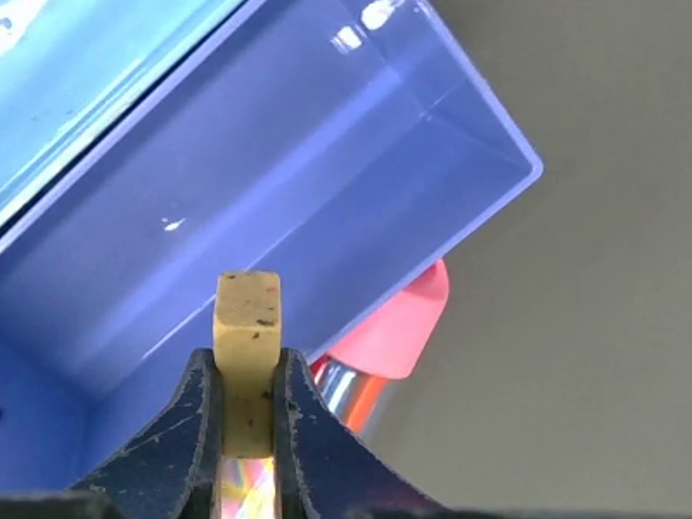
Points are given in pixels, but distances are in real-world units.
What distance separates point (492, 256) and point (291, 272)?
8.0 cm

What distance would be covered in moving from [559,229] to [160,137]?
14.2 cm

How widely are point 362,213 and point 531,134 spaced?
7.0 centimetres

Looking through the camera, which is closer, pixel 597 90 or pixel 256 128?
pixel 256 128

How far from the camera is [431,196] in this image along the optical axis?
18.5cm

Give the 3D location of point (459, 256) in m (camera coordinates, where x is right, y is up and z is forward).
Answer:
(0.039, 0.001, 0.245)

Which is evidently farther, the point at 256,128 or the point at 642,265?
the point at 642,265

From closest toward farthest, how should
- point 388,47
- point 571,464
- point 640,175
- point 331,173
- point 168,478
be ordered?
point 168,478 < point 388,47 < point 331,173 < point 640,175 < point 571,464

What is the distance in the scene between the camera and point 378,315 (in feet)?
0.668

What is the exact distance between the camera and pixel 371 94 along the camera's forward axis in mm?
216

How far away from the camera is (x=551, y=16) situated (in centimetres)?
22.1

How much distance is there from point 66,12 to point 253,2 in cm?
8.6

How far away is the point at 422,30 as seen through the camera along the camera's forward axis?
6.01 inches

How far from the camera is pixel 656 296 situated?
0.266 metres

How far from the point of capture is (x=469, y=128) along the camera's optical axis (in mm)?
185

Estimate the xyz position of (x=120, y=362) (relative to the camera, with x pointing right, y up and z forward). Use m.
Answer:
(-0.080, -0.036, 0.232)

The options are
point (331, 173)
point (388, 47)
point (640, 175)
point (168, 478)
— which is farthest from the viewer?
point (640, 175)

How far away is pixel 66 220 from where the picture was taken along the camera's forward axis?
0.210 metres

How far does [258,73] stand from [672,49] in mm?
135

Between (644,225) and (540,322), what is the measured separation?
0.163 feet

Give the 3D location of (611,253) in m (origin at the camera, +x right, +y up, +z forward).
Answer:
(0.095, 0.002, 0.256)

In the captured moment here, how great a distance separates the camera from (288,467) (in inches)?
3.32

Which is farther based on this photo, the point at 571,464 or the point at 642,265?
the point at 571,464
